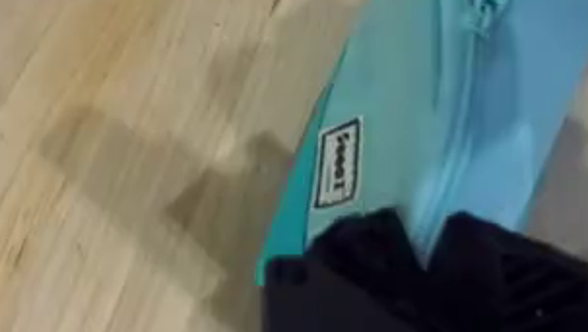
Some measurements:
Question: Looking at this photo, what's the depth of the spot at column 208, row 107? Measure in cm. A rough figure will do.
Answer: Looks like 30 cm.

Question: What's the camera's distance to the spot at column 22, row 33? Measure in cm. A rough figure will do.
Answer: 31 cm.

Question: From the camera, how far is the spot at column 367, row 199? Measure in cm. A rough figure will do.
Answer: Approximately 23 cm.

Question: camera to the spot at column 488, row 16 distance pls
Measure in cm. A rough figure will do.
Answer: It's 23 cm away.

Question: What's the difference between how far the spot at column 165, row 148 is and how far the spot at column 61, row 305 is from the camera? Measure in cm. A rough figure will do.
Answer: Around 4 cm deeper.

